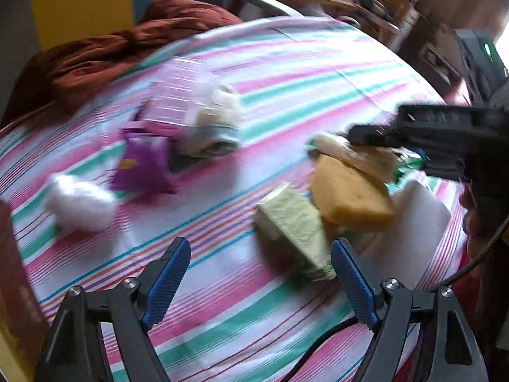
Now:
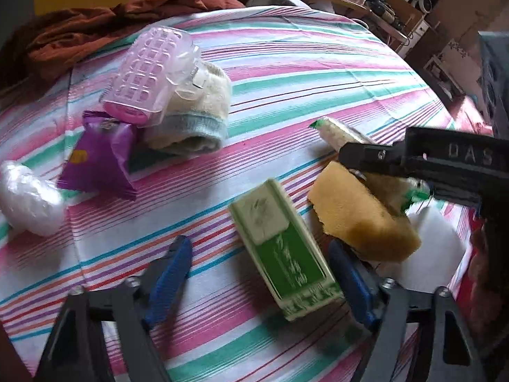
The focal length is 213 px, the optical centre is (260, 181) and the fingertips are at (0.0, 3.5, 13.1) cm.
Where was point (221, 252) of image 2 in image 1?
[244, 229]
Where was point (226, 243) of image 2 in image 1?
[248, 222]
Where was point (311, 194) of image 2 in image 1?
[311, 183]
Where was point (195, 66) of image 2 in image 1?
[213, 88]
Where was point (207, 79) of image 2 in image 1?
[223, 97]
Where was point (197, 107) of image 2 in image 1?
[217, 120]
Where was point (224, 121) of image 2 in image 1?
[238, 128]
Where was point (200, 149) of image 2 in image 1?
[222, 151]
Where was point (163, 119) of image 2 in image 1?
[192, 131]
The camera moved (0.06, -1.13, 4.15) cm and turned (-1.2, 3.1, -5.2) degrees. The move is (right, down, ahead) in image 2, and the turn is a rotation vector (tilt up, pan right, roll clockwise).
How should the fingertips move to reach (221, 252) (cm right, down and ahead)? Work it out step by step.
In image 1: (244, 229)
Lens distortion: too large to triangulate
Depth ≈ 12.2 cm
Right of the camera ≈ -2.4 cm
Down from the camera ≈ 4.3 cm
From the fingertips = (right, down, depth) - fingertips = (-2.4, 4.3, 12.2) - (0.0, 3.5, 13.1) = (-2.4, 0.8, -0.9) cm
Between the fingers? maybe
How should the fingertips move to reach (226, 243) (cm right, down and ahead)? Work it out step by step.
In image 1: (248, 222)
Lens distortion: too large to triangulate
Depth ≈ 12.5 cm
Right of the camera ≈ -2.1 cm
Down from the camera ≈ 3.8 cm
From the fingertips = (right, down, depth) - fingertips = (-2.1, 3.8, 12.5) - (0.0, 3.5, 13.1) = (-2.1, 0.3, -0.6) cm
Between the fingers? maybe
